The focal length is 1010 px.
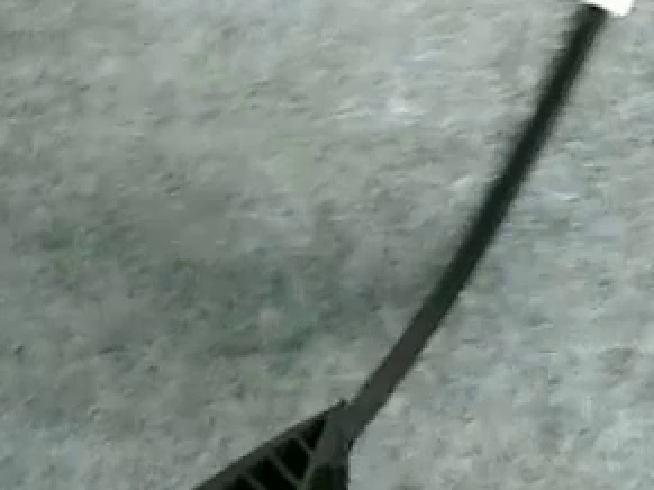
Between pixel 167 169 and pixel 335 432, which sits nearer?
pixel 335 432

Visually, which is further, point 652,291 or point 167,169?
point 167,169

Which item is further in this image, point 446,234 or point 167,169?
point 167,169

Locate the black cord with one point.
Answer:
[475, 239]

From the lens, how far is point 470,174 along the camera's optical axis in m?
0.221

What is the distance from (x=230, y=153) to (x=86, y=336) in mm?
53

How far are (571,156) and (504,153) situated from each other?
0.57 inches

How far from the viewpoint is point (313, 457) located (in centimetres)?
11.9

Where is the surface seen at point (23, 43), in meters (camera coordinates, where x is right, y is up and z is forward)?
(-0.074, 0.049, 0.259)

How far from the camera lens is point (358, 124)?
231 mm

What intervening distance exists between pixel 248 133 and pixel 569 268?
0.263 feet

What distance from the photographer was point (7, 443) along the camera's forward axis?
238 millimetres

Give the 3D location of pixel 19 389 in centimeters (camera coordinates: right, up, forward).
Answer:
(-7.1, -3.4, 24.0)

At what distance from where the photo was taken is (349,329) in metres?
0.221

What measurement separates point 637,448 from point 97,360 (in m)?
0.121

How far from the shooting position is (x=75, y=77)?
0.830ft

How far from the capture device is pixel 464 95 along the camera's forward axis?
226mm

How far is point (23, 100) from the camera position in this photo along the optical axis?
0.839ft
